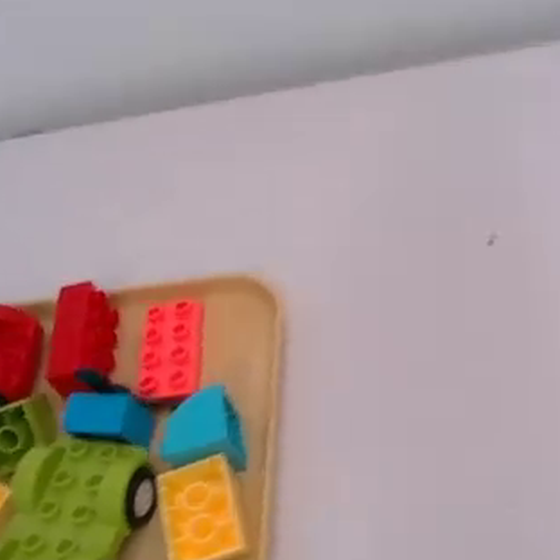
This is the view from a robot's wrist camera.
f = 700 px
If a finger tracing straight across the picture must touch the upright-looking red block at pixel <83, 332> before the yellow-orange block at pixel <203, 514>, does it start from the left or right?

Left.

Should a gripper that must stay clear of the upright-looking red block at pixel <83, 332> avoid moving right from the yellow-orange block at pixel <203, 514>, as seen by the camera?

No.

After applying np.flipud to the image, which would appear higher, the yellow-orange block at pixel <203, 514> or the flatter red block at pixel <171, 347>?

The yellow-orange block.

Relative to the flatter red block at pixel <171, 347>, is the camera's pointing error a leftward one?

No.

